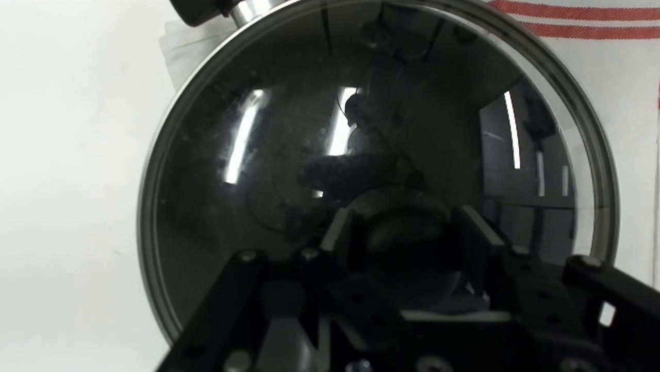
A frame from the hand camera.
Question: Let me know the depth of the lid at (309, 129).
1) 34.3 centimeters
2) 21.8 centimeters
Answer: 2

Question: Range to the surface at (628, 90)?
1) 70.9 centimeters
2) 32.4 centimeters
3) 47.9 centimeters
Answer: 2

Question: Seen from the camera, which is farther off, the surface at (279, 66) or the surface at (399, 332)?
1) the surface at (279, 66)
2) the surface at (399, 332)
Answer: 1

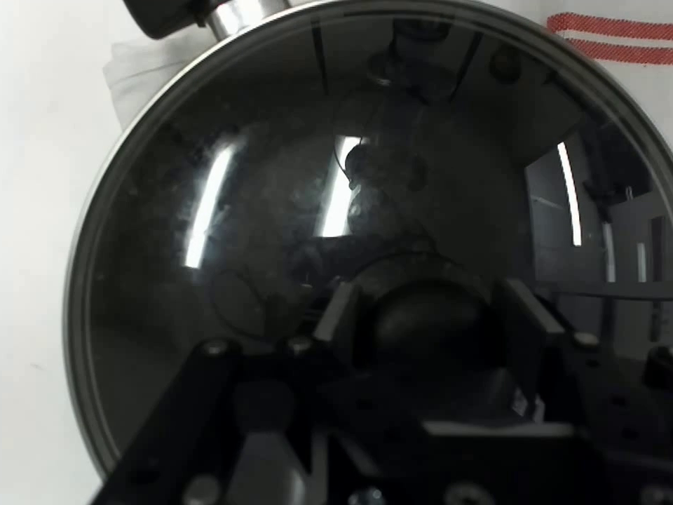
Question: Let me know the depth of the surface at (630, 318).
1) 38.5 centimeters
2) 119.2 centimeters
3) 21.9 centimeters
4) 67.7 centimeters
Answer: 3

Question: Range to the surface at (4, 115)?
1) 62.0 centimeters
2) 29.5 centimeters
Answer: 2

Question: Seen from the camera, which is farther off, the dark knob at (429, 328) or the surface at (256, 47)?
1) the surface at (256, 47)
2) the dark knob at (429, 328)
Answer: 1

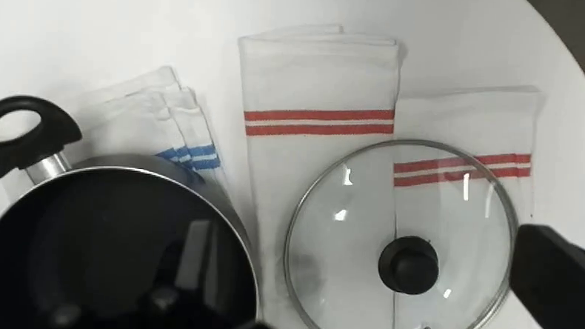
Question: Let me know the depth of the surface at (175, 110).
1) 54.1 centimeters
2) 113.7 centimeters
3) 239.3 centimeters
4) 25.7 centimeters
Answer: 1

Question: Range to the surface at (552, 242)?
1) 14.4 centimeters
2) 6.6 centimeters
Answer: 1

